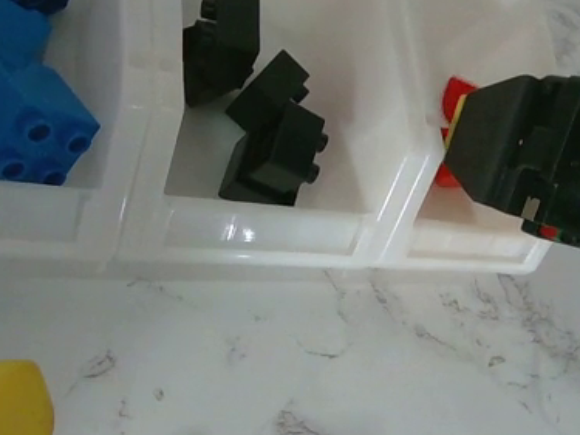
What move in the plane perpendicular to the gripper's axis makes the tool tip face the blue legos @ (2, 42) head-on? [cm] left: 13.3 cm / up: 1.6 cm
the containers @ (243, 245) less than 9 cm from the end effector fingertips no
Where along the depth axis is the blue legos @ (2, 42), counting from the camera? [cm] 22.5 cm
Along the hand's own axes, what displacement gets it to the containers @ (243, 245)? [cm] left: 4.7 cm / down: 6.5 cm / forward: 14.3 cm
